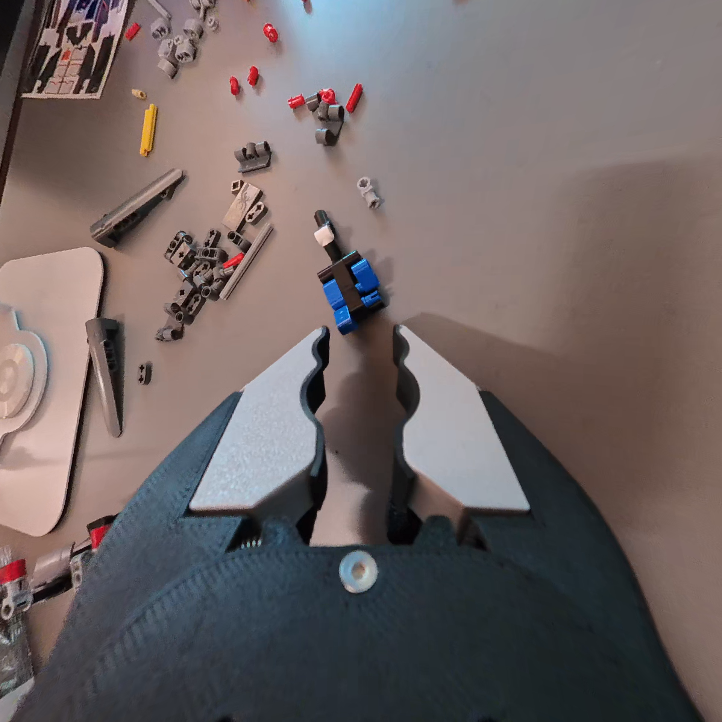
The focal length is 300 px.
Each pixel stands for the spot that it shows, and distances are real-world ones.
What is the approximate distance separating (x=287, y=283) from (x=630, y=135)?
6.94 inches

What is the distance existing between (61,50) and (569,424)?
569 millimetres

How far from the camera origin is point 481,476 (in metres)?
0.07

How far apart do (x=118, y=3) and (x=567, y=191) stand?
43.6 cm

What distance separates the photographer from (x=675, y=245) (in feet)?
0.39

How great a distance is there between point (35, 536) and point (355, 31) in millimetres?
412

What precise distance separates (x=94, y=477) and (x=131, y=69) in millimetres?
347

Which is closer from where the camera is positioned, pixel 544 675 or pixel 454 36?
pixel 544 675

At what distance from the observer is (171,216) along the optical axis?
225 millimetres

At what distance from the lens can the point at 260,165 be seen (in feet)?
0.65

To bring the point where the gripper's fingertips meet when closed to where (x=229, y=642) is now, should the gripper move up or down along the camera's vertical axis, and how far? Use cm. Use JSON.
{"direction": "down", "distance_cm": 5.4}

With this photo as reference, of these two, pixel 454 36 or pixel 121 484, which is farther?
pixel 121 484

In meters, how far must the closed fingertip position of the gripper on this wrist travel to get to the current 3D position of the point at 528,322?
0.08

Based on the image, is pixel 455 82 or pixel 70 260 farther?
pixel 70 260

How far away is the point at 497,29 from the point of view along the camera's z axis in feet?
0.52

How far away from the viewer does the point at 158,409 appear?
0.669ft

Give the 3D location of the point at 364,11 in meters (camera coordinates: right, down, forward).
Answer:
(0.002, -0.218, 0.189)

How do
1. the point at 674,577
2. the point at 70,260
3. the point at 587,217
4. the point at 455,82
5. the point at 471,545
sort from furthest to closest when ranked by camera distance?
the point at 70,260 > the point at 455,82 > the point at 587,217 > the point at 674,577 > the point at 471,545

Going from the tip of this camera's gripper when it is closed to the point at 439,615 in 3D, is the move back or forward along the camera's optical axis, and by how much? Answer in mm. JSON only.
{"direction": "back", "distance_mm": 107}

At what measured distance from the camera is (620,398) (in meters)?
0.12

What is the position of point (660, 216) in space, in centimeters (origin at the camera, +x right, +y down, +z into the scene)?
(12.2, -5.9, 12.3)

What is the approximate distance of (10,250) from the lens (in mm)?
301

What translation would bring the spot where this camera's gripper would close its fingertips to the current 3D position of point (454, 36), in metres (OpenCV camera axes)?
(0.051, -0.162, 0.014)

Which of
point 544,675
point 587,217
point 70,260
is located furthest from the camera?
point 70,260

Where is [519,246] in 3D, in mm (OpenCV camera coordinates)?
(73, -53, 140)

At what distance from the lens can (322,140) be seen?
0.582 ft

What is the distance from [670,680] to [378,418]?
0.382ft
